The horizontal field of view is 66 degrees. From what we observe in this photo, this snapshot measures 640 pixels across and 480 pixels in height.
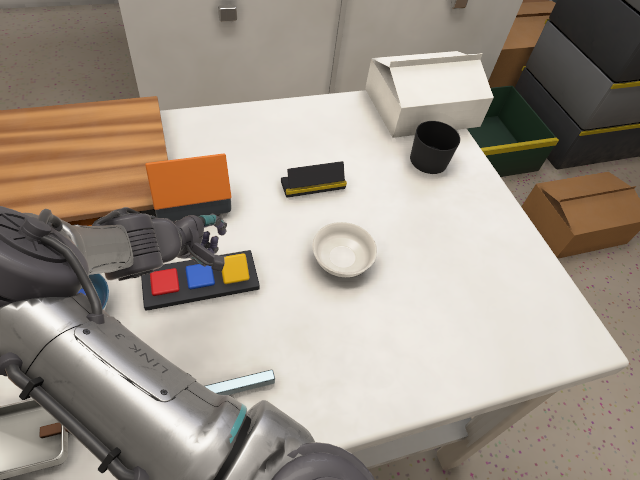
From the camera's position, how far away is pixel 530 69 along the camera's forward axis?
223.1 centimetres

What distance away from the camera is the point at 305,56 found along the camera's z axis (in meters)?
1.855

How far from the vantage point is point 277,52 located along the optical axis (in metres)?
1.807

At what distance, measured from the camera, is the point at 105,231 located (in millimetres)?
451

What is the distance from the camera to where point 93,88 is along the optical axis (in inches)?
86.78

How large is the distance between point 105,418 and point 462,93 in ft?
3.191

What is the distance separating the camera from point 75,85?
2.204 meters

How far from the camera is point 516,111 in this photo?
223.9 centimetres

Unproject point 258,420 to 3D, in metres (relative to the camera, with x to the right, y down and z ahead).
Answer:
(-0.035, 0.104, 0.283)

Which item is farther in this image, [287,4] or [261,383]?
[287,4]

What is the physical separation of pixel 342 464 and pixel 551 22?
231.9 centimetres

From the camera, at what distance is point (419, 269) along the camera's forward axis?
86.0 cm

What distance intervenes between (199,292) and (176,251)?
224mm

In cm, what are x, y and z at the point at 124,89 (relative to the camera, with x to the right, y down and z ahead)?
(-88.4, -68.1, 222.2)

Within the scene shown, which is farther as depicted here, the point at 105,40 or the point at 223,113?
the point at 105,40

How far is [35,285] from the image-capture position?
0.282m

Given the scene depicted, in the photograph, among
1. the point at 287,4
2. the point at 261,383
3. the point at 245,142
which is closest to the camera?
the point at 261,383

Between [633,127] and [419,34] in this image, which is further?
[633,127]

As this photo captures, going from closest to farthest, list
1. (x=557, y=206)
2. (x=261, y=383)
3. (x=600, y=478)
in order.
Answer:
1. (x=261, y=383)
2. (x=600, y=478)
3. (x=557, y=206)

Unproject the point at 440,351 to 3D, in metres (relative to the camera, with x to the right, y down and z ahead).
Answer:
(0.188, 0.174, 0.768)

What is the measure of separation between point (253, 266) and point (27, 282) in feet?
1.766

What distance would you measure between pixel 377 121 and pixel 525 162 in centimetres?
124.1

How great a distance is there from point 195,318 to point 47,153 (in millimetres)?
431
